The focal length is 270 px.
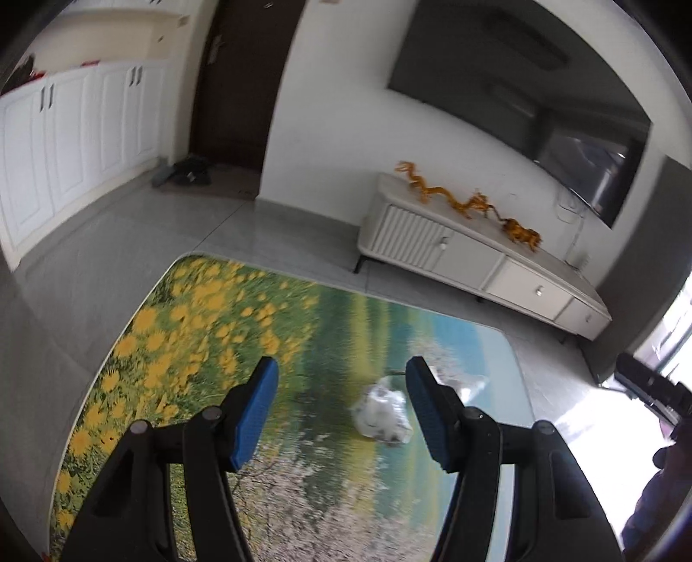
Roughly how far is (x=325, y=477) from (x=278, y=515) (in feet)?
0.192

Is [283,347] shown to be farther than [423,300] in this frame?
No

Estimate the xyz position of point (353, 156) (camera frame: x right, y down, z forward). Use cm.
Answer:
(5.4, -63.6, 114.3)

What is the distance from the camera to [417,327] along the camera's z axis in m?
0.381

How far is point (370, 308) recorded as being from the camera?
38.3 cm

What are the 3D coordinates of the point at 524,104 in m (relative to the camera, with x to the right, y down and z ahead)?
(0.826, -0.845, 0.755)

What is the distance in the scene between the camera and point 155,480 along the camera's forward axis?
0.046m

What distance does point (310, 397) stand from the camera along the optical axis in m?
0.261

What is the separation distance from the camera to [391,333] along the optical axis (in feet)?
1.174

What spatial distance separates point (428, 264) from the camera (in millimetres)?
1131

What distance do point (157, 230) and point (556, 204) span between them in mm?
2148

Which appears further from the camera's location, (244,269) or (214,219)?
(214,219)

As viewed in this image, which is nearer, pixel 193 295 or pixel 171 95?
pixel 193 295

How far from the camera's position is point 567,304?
3.681 feet

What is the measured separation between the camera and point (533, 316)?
4.010 feet

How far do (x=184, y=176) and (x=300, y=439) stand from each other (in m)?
1.836

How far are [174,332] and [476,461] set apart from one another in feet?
1.032
